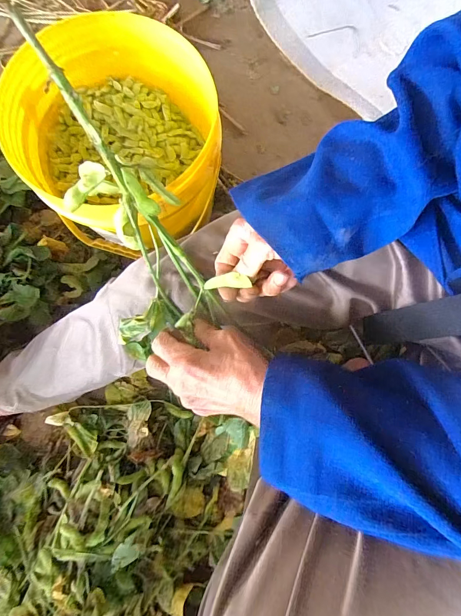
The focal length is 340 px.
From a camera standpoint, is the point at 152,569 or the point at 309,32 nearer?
the point at 152,569

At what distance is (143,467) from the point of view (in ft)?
1.79

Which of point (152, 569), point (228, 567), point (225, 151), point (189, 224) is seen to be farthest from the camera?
point (225, 151)

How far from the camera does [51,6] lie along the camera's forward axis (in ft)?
2.27

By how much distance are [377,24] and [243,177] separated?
470 millimetres

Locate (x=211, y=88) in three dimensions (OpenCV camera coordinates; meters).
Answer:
(-0.024, -0.274, 0.398)

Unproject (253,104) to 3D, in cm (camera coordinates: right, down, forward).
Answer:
(4.9, -43.2, 67.5)

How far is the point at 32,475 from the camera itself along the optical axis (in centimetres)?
56.8

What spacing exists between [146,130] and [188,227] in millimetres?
158

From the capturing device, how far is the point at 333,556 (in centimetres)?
24.1

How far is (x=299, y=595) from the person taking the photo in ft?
0.76

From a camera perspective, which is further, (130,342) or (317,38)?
(317,38)

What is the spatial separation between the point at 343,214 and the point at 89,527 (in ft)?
1.75

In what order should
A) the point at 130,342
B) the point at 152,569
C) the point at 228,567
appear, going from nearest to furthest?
the point at 228,567 → the point at 130,342 → the point at 152,569

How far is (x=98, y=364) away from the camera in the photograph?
45.1 centimetres

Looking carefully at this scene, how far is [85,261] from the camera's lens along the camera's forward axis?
0.62 metres

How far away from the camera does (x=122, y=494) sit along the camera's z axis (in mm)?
523

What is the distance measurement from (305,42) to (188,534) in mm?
952

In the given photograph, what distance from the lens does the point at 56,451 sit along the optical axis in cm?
57.4

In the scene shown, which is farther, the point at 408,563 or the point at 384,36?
the point at 384,36

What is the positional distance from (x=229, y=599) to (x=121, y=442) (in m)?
0.38

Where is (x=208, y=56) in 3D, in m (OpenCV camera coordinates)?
(-0.046, -0.535, 0.675)

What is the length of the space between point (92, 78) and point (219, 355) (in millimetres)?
458
